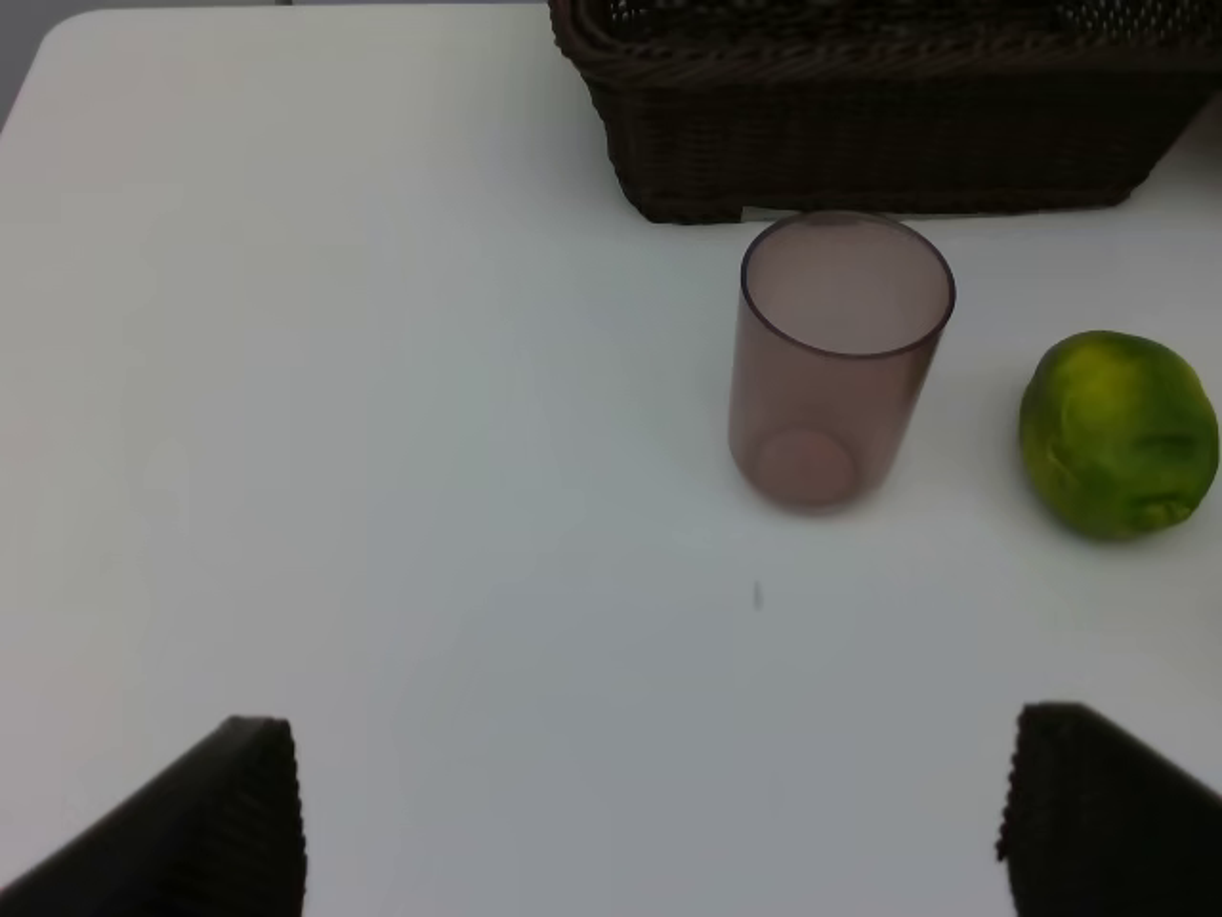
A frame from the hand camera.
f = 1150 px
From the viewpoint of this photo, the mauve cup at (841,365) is 35.7 cm away.
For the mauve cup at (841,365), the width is 6.4 cm.
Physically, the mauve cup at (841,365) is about 10.7 cm in length.
